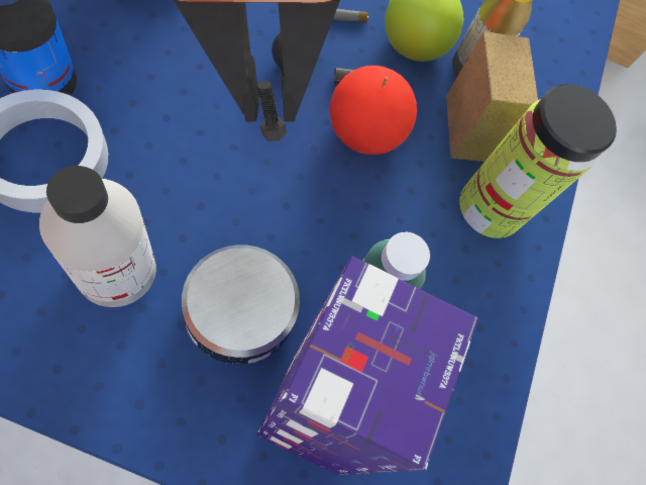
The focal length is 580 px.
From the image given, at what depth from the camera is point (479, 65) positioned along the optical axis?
484mm

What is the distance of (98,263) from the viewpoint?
1.158 ft

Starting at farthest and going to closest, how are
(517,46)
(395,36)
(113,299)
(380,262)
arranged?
(395,36) > (517,46) > (113,299) > (380,262)

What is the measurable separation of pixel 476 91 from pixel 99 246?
325 mm

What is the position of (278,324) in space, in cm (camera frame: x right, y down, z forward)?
(-3.2, 5.9, 41.6)

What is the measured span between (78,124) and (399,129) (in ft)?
0.871

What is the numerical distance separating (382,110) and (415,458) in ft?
0.989

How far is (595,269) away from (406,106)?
1091mm

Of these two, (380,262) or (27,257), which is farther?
(27,257)

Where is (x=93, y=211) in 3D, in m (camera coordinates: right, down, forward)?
(-0.128, -0.017, 0.326)

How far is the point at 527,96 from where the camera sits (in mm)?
461

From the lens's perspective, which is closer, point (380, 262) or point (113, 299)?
point (380, 262)

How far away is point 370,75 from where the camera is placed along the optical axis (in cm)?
47.3

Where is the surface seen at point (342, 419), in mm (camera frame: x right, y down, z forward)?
(8, 73, 236)

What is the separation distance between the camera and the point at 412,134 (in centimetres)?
54.0

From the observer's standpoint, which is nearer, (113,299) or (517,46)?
(113,299)

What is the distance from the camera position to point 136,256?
0.381 meters

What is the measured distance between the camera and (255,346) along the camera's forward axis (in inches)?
16.04

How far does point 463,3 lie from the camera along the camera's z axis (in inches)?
24.25

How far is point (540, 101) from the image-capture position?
0.391 m

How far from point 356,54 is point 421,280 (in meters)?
0.270

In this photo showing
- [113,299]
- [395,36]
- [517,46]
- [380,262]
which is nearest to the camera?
[380,262]

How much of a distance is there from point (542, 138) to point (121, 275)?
0.973 ft
